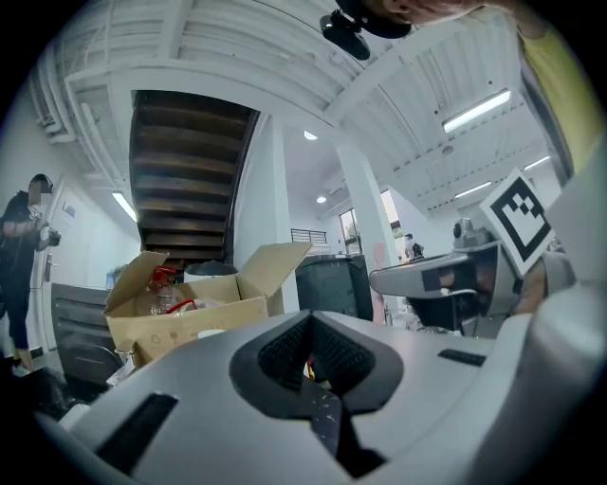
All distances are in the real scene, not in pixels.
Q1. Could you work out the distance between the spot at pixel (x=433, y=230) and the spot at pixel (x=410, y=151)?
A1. 431.6 cm

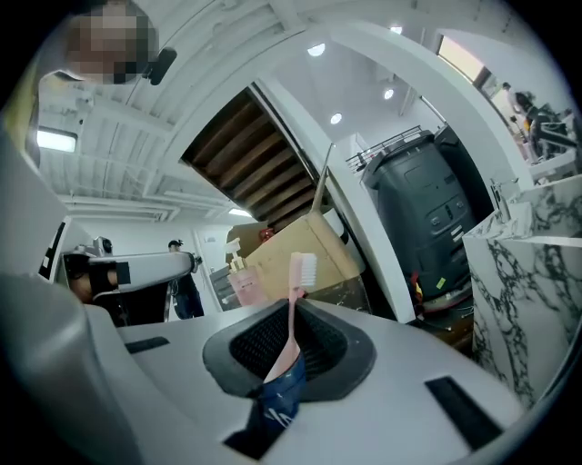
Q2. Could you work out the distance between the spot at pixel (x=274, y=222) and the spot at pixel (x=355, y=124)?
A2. 641.5 cm

